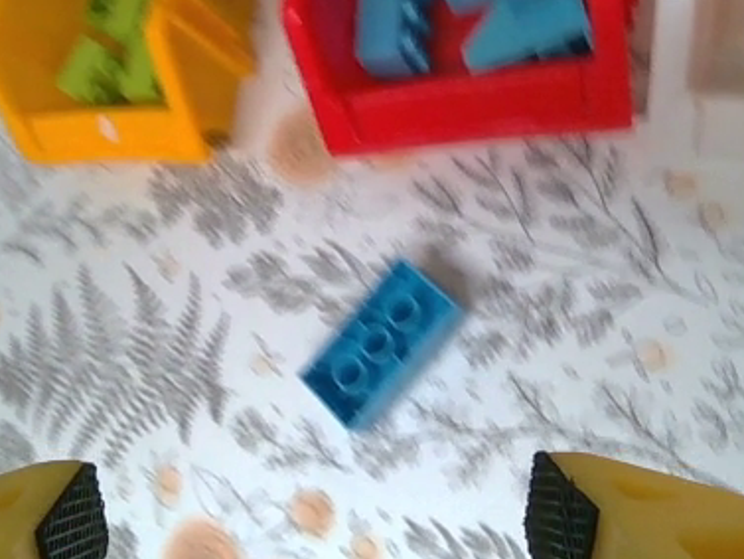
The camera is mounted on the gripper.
Operator: Tell me whether the white bin at (x=693, y=22) is above or below the gripper axis in the wrist view, and how far.
Robot: up 2.2 centimetres
Operator: What's the approach distance from the fingertips to the red bin at (x=458, y=129)?
Robot: 20.8 centimetres
Operator: Does the red bin at (x=458, y=129) appear on the left or right relative to the tool tip?
Robot: right
